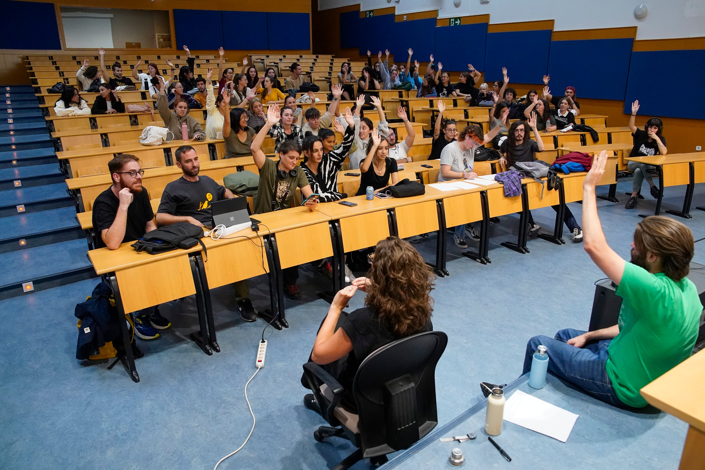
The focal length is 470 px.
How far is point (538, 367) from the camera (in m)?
2.17
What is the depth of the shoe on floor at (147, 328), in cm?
346.3
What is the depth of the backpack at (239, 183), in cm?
448.0
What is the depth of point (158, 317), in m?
3.59
